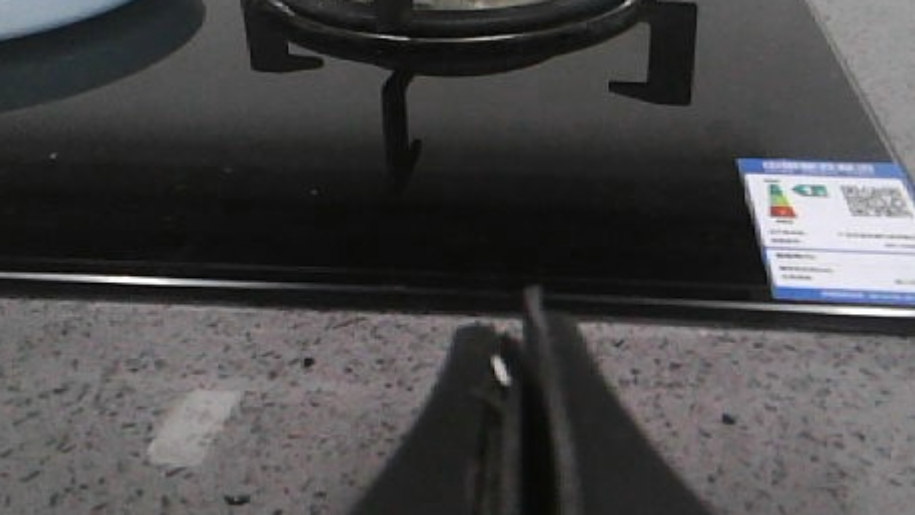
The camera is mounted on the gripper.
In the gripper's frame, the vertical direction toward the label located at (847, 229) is down.
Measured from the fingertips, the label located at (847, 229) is 165 mm away.
